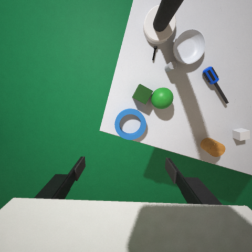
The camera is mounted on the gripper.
> Does the screwdriver located at (213,80) fall at a range of less than 8 in from the camera?
No.
> What is the Euclidean distance between the cylinder located at (171,66) and the cube located at (142,94) (inches)?
Roughly 4.3 in.
> Depth-wise, which is further back, the ball located at (162,98) or the spot at pixel (223,190)?
The spot at pixel (223,190).
> For this image, determine the depth of the bowl located at (189,46). (Unit: inches)
Roughly 15.0 in.
